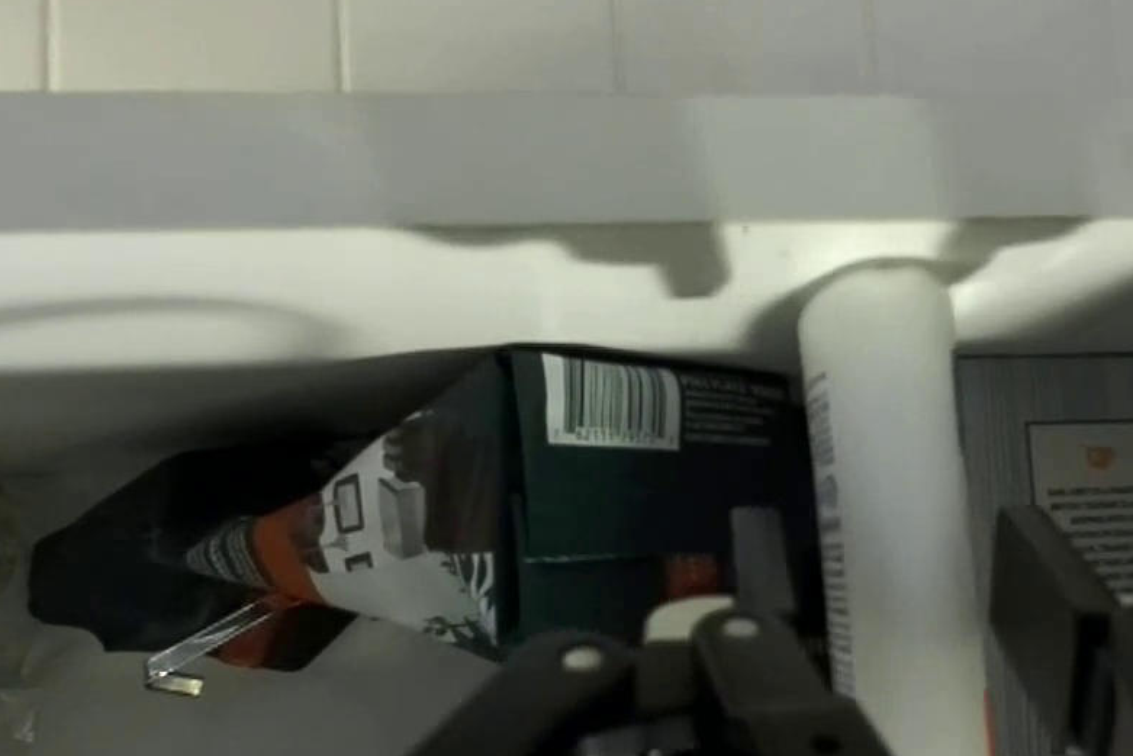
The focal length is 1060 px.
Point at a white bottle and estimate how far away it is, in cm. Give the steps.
Location: (890, 465)
Edge pixels: (822, 550), (970, 534)
Size in pixels = √((970 - 822)² + (550 - 534)²) = 149 px
Real size ≈ 2.8 cm
Depth = focal length · real size / size in pixels = 1060 · 2.8 / 149 = 19.9 cm
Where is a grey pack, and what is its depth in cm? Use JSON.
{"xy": [1107, 494], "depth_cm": 26.5}
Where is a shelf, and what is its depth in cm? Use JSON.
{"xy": [202, 269], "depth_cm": 15.3}
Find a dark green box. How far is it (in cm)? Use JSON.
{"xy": [621, 494], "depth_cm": 22.9}
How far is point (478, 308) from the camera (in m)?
0.187
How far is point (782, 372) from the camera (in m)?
0.270
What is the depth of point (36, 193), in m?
0.134
